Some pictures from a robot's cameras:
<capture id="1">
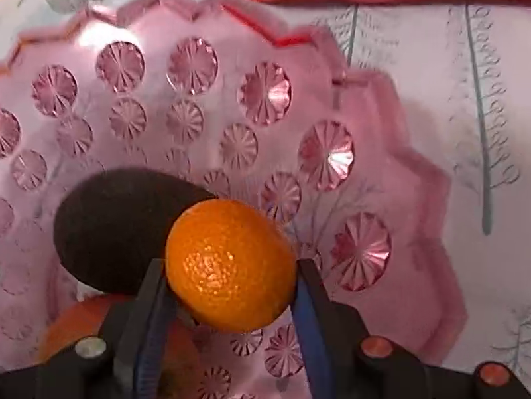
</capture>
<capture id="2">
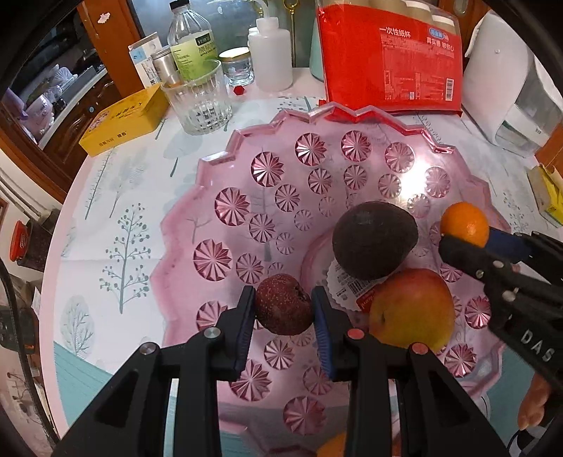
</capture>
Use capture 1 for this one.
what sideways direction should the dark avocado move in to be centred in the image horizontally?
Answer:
Right
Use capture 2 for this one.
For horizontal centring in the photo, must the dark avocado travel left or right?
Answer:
Left
